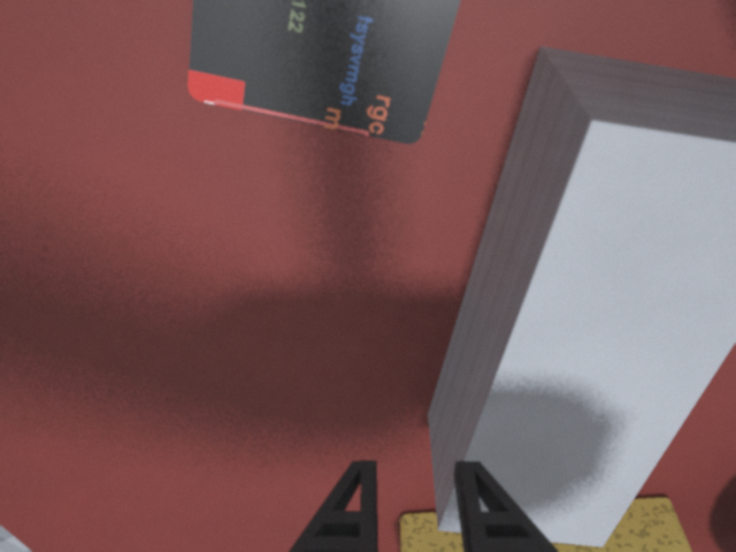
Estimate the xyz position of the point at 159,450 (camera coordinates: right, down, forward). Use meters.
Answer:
(-0.070, 0.059, 0.219)

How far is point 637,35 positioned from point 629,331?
0.063 m

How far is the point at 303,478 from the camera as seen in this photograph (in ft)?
0.746

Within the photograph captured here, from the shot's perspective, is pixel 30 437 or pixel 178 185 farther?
pixel 30 437

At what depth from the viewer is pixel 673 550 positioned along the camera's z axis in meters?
0.212

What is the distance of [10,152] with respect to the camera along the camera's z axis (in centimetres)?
15.6

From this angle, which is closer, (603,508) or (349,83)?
(349,83)

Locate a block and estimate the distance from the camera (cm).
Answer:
[592, 292], 12.7 cm

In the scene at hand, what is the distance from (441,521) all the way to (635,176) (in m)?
0.105

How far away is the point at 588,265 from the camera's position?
0.404ft

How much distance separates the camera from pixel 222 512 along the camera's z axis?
239mm

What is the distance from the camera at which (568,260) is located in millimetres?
123

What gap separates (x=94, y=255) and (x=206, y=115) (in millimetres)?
53

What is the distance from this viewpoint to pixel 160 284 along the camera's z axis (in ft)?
0.585

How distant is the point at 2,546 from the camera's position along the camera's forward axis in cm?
25.6

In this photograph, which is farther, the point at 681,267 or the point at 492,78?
the point at 492,78

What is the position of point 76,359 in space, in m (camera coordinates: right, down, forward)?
(-0.088, 0.025, 0.195)

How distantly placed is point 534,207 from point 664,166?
0.026 meters
